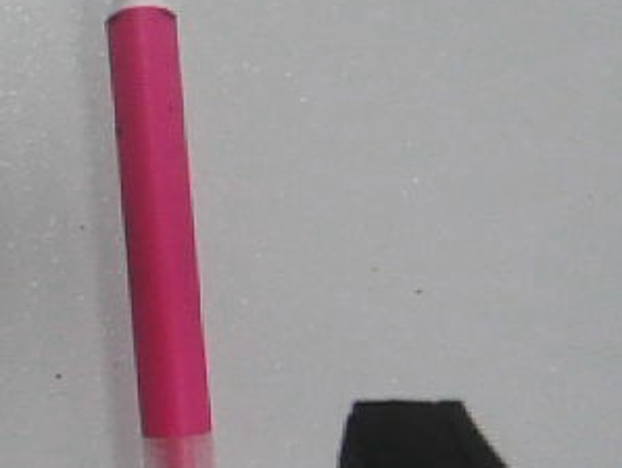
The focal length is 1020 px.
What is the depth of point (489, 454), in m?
0.102
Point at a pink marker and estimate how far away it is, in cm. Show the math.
Location: (174, 414)
Edges: (132, 317), (198, 312)
Apparent size = √((198 − 132)² + (317 − 312)²) = 66 px
Physical size ≈ 1.4 cm
Depth = focal length × physical size ÷ apparent size = 1020 × 1.4 ÷ 66 = 21.6 cm
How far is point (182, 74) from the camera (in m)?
0.236
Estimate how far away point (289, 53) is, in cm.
24.0
